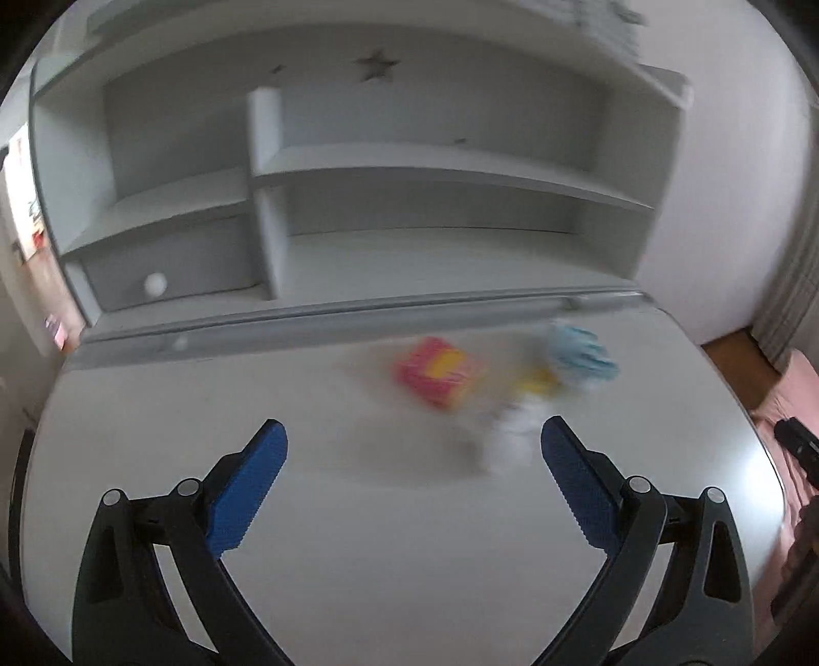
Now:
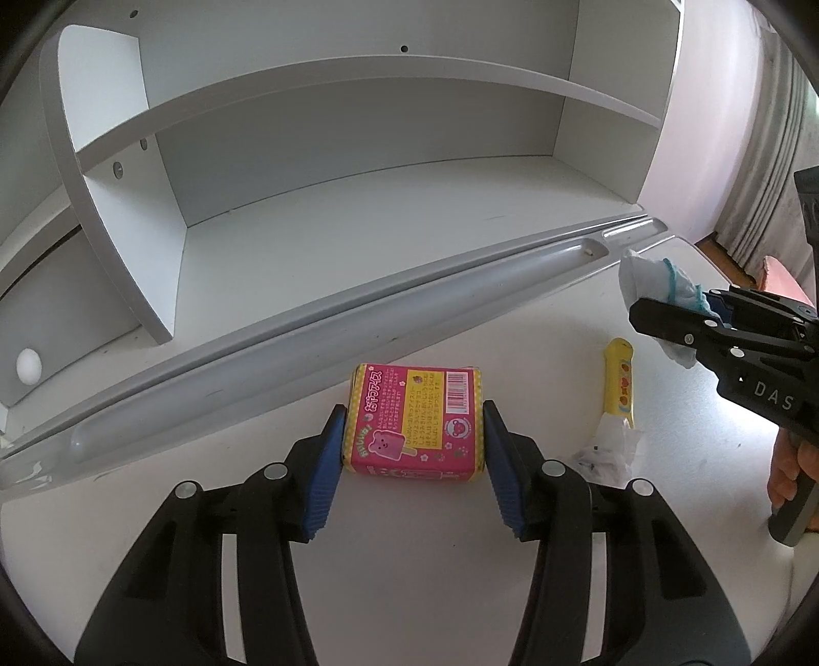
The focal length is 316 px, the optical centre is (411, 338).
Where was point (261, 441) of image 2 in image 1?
[331, 359]
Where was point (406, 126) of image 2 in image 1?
[458, 197]
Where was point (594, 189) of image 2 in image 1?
[598, 264]
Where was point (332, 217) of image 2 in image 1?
[395, 254]
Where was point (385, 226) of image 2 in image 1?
[429, 266]
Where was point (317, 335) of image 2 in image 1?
[375, 317]
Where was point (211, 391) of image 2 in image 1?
[302, 331]
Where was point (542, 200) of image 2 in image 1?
[548, 266]
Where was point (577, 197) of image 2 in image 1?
[579, 268]
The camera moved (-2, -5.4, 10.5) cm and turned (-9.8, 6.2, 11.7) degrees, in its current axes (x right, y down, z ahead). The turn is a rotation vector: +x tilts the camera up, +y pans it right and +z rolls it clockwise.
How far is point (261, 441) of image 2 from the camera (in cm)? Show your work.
Same point in image 1: (331, 359)
Lens distortion: too large to triangulate
Depth by eye ≈ 12.3 cm
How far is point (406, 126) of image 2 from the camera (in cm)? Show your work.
Same point in image 1: (458, 197)
Lens distortion: too large to triangulate
Depth by eye ≈ 27.7 cm
